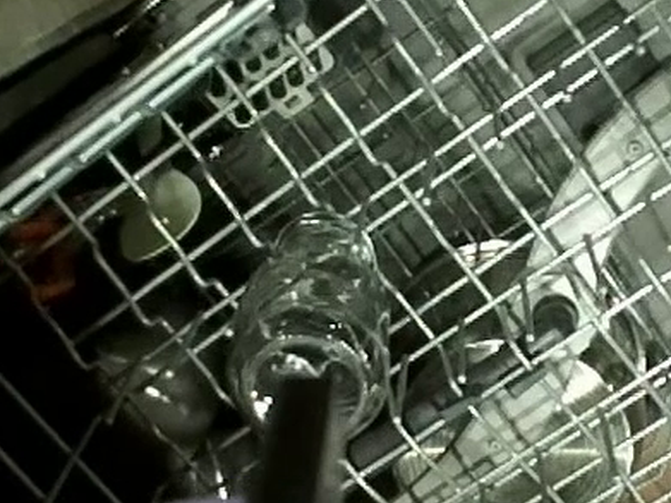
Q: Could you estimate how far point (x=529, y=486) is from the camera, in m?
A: 0.793 m
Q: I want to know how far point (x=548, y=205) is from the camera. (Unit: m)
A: 0.754 m
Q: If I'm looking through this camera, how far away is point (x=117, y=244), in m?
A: 0.903 m
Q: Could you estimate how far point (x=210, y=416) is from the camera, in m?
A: 0.776 m
